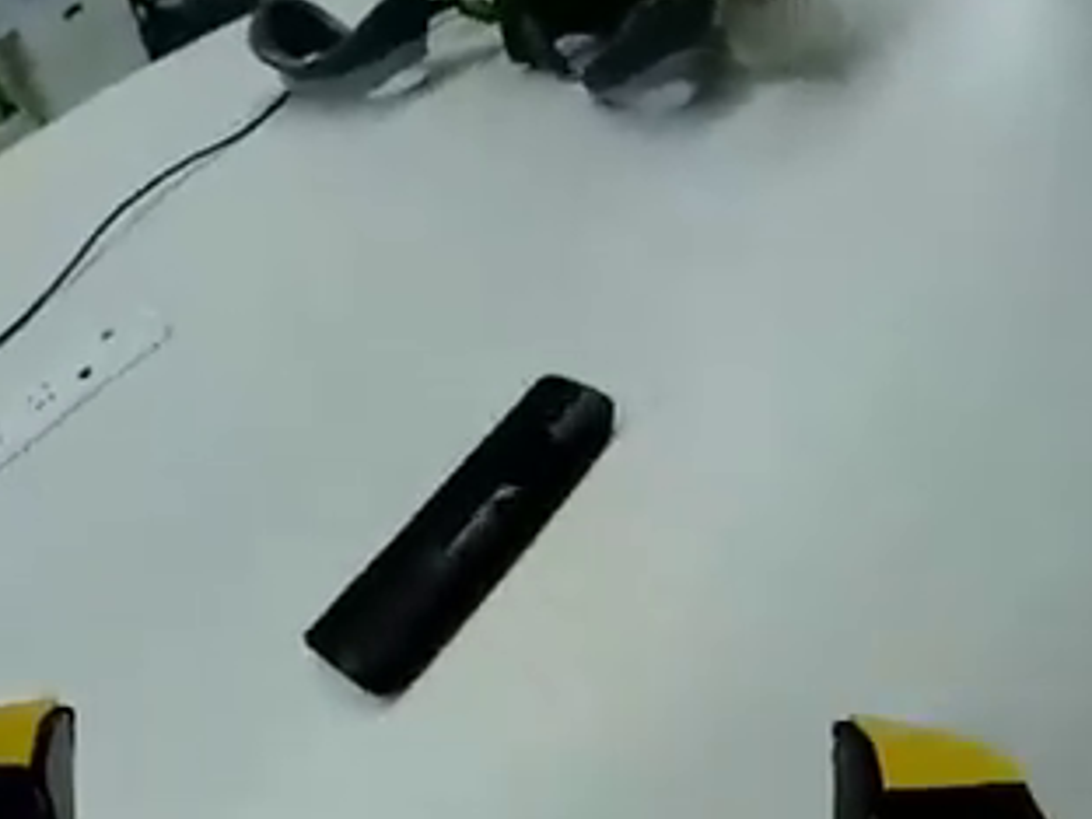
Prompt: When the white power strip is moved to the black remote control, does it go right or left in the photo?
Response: right

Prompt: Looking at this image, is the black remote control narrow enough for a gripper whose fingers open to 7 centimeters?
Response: yep

